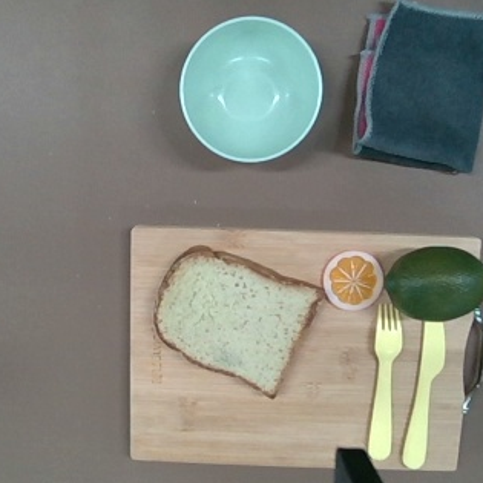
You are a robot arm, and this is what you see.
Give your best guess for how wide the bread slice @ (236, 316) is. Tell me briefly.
Approximately 5.5 inches.
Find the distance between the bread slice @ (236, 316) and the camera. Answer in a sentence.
Its depth is about 22.2 inches.
